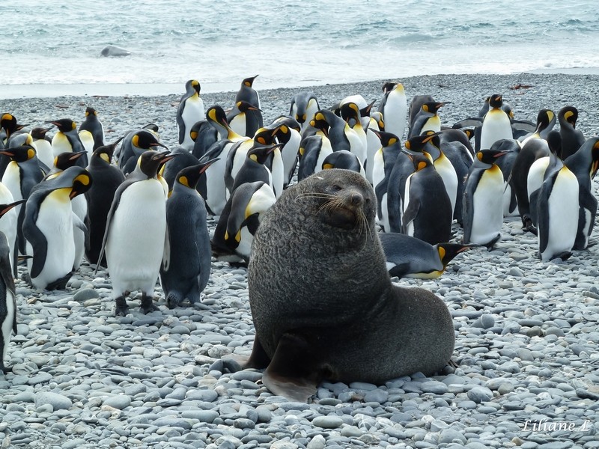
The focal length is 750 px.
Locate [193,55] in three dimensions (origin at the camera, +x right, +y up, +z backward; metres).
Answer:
(-4.43, 7.07, -31.34)

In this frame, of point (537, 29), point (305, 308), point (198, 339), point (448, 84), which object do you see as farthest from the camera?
point (537, 29)

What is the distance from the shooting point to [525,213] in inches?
328

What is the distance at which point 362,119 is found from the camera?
11.5 meters

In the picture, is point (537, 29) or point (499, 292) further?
point (537, 29)

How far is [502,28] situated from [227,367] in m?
38.0

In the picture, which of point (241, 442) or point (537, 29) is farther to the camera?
point (537, 29)

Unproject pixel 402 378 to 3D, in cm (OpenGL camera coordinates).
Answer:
(57, -85, -413)

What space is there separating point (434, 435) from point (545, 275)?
3.39m

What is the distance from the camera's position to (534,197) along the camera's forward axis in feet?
24.6

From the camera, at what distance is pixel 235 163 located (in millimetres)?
8227

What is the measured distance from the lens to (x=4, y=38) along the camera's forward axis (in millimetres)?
32812

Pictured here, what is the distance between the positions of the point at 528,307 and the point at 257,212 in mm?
2369

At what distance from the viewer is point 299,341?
3961mm

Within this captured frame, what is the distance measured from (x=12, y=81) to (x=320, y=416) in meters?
22.5

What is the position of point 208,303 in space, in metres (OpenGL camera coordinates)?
(-0.68, -0.59, -5.60)

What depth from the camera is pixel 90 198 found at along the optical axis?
255 inches

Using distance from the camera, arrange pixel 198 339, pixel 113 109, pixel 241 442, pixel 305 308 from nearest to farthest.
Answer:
pixel 241 442, pixel 305 308, pixel 198 339, pixel 113 109

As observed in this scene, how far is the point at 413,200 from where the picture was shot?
6863 millimetres

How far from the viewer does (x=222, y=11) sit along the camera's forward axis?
44219 millimetres

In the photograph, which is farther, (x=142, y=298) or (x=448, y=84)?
(x=448, y=84)

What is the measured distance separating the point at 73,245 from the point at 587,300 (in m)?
3.96

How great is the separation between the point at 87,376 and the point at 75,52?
94.2ft
